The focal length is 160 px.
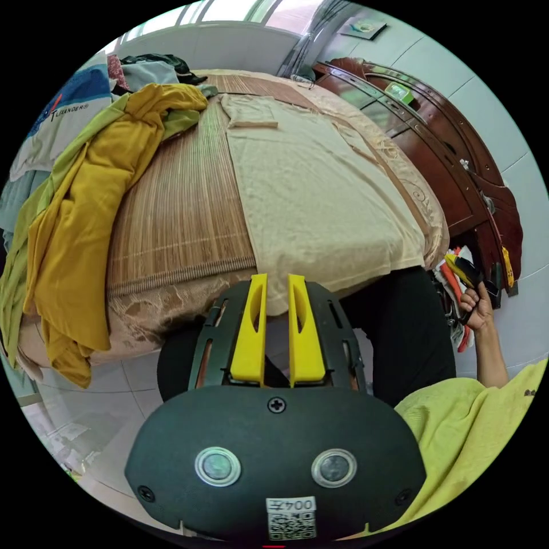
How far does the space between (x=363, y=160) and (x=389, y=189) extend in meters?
0.16

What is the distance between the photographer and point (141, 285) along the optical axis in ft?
0.58

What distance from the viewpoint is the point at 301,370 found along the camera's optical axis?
0.06 meters

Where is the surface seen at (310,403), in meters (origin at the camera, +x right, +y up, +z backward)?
(0.012, -0.044, -0.046)

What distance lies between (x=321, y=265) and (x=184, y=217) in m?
0.26

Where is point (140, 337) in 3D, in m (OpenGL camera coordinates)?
(-0.229, -0.099, -0.200)

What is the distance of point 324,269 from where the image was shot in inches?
11.71

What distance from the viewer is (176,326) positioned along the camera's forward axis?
0.22m

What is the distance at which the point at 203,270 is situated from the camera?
21.4 cm

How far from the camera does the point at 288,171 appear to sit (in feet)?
1.05

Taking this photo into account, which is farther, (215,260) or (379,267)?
(379,267)

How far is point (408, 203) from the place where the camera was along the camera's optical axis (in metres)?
0.56

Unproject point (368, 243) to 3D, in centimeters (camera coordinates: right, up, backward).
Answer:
(21.8, 8.3, -34.3)

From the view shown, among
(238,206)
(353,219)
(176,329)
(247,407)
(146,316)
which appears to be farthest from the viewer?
(353,219)

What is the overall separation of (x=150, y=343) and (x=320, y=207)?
1.410ft

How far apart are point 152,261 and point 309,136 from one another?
0.61m

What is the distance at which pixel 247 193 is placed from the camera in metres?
0.27

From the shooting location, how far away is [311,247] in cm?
28.4

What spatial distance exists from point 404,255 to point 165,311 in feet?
2.08

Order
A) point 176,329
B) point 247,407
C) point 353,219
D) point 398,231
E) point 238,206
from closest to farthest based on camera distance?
point 247,407 < point 176,329 < point 238,206 < point 353,219 < point 398,231

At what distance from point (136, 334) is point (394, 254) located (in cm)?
63.3

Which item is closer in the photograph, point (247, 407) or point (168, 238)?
point (247, 407)
